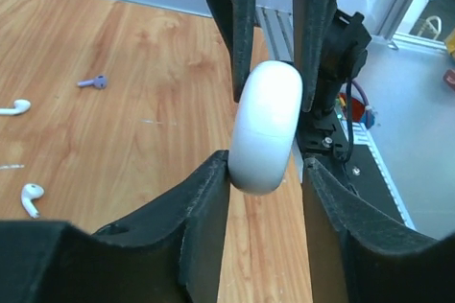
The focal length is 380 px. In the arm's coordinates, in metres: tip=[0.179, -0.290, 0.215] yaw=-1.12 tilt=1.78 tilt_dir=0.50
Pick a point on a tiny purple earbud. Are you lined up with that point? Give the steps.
Tiny purple earbud: at (99, 81)
Going straight down, the gripper lands at: (264, 160)
Error right in the picture: about -0.167 m
Error up in the picture: about 0.268 m
Picture right, in the arm's axes = (cos(yaw), sin(yaw)) = (cos(-1.12), sin(-1.12)) = (0.436, -0.900)
Picture up, in the arm's axes = (-sin(yaw), cos(yaw)) = (0.900, 0.436)
Move = error right * picture right + error up * picture up = -0.167 * (0.436, -0.900) + 0.268 * (0.900, 0.436) = (0.168, 0.267) m
New position = tip + move = (0.179, -0.290) + (0.168, 0.267) = (0.347, -0.023) m
Distance to move = sqrt(0.168^2 + 0.267^2) = 0.315 m
Lined up (within 0.02 m)? 0.315 >= 0.02, so no
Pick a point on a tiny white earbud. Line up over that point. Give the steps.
Tiny white earbud: at (33, 191)
Going straight down, the gripper lands at: (264, 160)
Error right in the picture: about -0.164 m
Error up in the picture: about 0.103 m, ignoring height (the point only appears below the landing spot because of the viewpoint)
Picture right, in the arm's axes = (cos(yaw), sin(yaw)) = (cos(-1.12), sin(-1.12)) = (0.436, -0.900)
Picture up, in the arm's axes = (-sin(yaw), cos(yaw)) = (0.900, 0.436)
Move = error right * picture right + error up * picture up = -0.164 * (0.436, -0.900) + 0.103 * (0.900, 0.436) = (0.021, 0.193) m
New position = tip + move = (0.179, -0.290) + (0.021, 0.193) = (0.200, -0.097) m
Distance to move = sqrt(0.021^2 + 0.193^2) = 0.194 m
Already lined up (within 0.02 m)? 0.194 >= 0.02, so no
